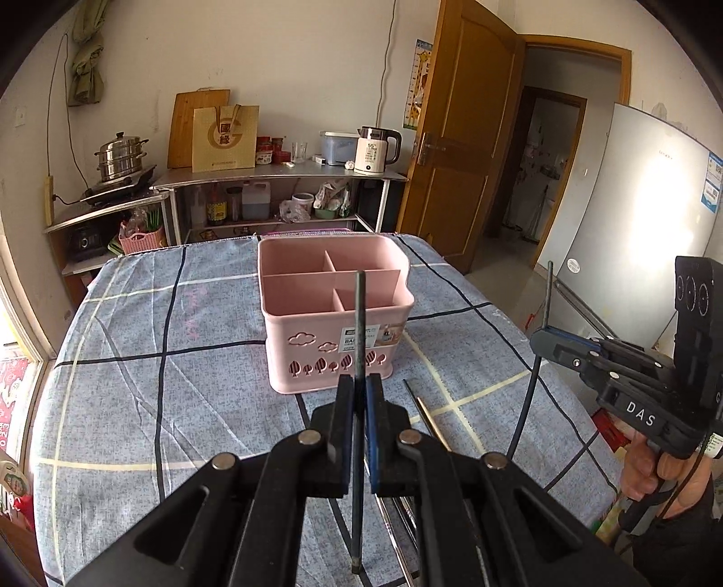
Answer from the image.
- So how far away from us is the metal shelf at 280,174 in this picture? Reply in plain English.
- That's 104.8cm.
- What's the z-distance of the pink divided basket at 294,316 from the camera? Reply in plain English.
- 23.1cm or so.
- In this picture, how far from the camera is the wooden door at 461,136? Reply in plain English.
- Maybe 123.3cm.
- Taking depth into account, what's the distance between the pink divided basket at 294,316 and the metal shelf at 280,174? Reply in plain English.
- I'd say 104.0cm.
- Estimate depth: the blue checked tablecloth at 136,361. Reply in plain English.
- Close to 27.1cm.
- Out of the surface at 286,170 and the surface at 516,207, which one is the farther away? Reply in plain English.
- Looks like the surface at 516,207.
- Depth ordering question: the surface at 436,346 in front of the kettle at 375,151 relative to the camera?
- Yes
